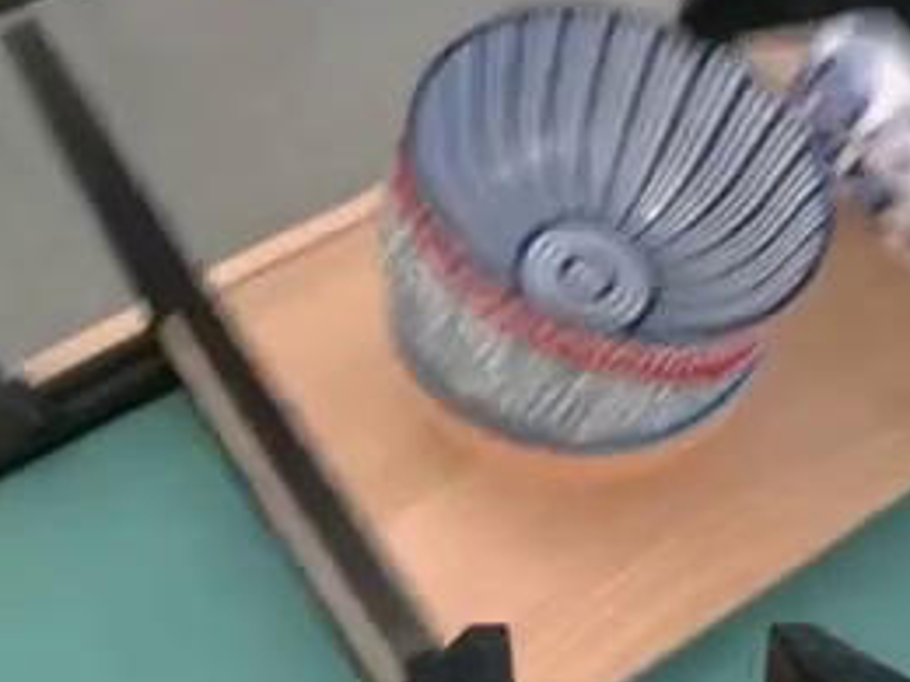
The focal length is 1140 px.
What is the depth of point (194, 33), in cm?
162.8
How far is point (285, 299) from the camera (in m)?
0.421
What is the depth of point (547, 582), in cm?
37.8
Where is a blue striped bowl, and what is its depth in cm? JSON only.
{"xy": [610, 201], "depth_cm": 33.3}
